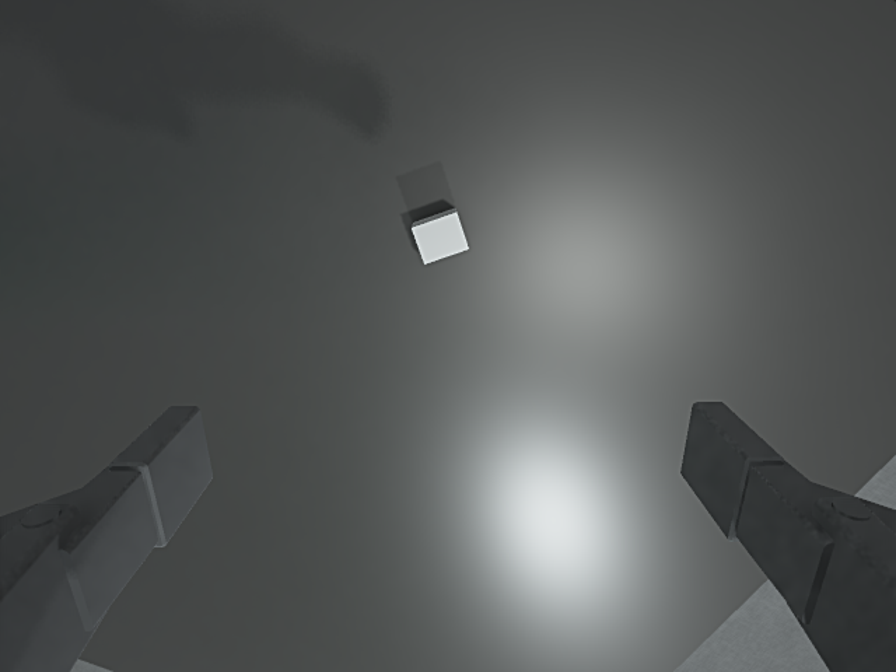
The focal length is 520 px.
left or right from the jaws to point x=529, y=63: right
point x=412, y=62 L/R of the gripper: left
end-effector offset to the block at x=440, y=235 (cm; use signs: + is right and down and forward): [-0.4, -0.2, 26.1]
end effector lateral offset to point x=437, y=402 (cm; positive means right): -0.7
